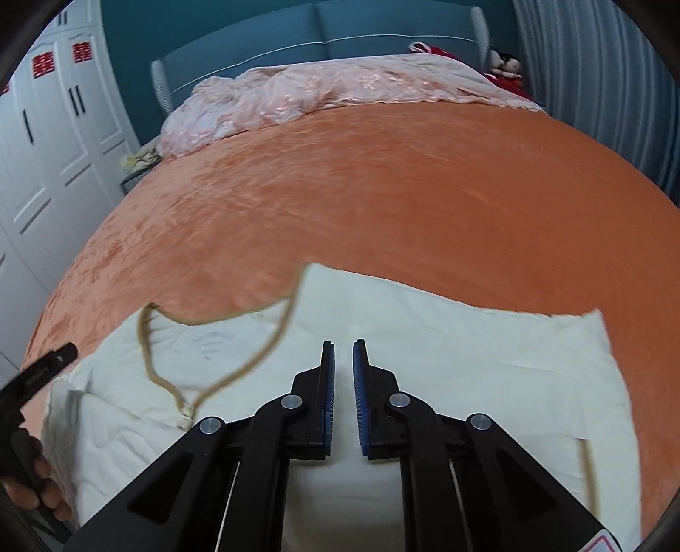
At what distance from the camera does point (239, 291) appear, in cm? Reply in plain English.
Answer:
Looking through the camera, point (239, 291) is about 23.6 cm away.
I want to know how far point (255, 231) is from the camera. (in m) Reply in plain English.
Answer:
Relative to the camera, point (255, 231) sits at a depth of 0.300 m.
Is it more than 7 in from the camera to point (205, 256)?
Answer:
Yes.
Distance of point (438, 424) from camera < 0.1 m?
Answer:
Yes.
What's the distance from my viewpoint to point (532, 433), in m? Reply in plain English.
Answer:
Looking through the camera, point (532, 433) is about 0.090 m away.
